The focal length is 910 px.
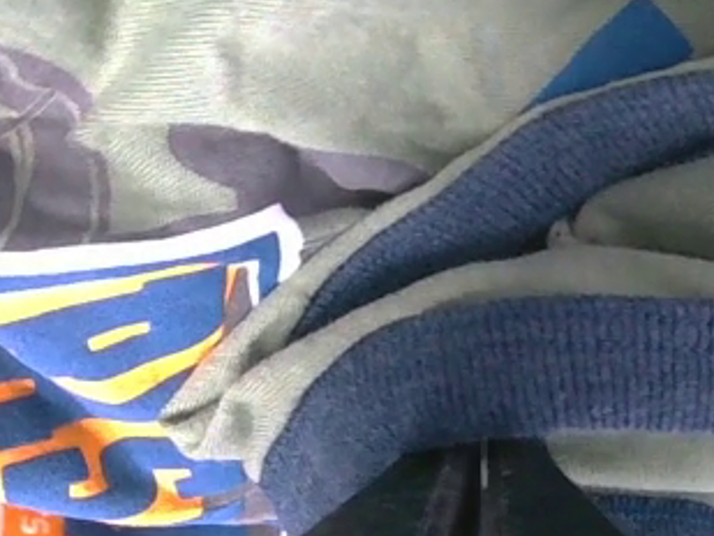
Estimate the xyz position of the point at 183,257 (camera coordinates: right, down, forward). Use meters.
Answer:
(-0.019, -0.001, 0.109)

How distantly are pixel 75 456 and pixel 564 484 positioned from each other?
0.229ft

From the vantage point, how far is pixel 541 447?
0.110m

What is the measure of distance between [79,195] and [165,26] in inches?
0.93

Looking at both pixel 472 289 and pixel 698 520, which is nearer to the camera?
pixel 472 289

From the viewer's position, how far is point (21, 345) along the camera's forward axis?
0.378 ft

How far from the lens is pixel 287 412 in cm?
11.9

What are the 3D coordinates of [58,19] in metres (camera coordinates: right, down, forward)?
(-0.029, -0.025, 0.097)

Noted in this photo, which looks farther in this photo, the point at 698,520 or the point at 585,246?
the point at 698,520

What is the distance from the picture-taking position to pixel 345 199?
0.375ft

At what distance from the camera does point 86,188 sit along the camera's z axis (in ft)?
0.359

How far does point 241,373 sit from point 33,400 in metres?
0.029

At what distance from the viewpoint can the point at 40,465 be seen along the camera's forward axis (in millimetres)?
129

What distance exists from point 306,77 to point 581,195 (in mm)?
35

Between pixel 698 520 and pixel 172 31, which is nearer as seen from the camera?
pixel 172 31

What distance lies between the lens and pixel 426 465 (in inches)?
4.16

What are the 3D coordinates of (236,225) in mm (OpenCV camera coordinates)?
(-13, -5, 108)

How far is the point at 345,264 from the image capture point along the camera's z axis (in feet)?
0.378

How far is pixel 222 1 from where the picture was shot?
3.72 inches

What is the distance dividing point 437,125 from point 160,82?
0.101 ft
